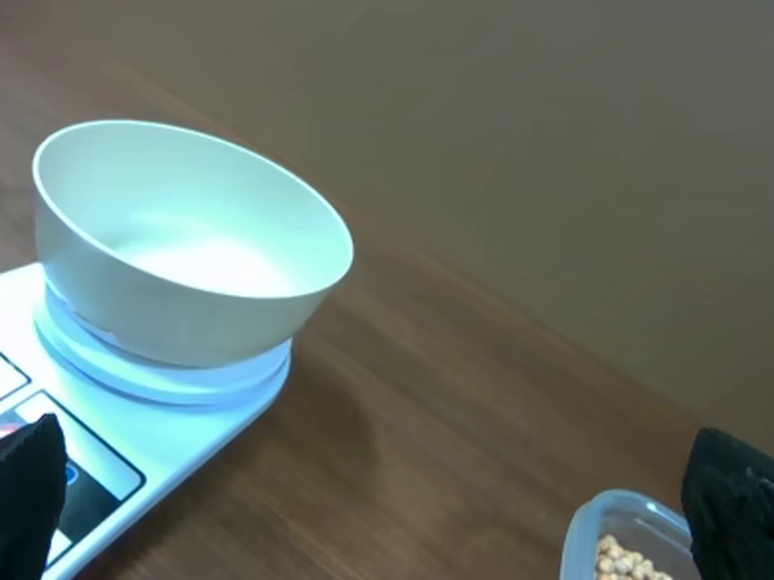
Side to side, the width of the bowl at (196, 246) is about 13 cm.
